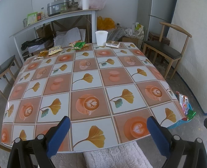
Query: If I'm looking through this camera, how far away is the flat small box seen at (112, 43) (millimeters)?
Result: 499 mm
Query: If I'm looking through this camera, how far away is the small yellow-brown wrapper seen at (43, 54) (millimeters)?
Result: 472 mm
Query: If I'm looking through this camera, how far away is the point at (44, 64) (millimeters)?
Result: 401 mm
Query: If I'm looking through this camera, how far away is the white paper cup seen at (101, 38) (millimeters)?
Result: 488 mm
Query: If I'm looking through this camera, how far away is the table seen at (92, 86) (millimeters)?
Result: 276 mm
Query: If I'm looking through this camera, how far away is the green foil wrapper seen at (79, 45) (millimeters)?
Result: 467 mm
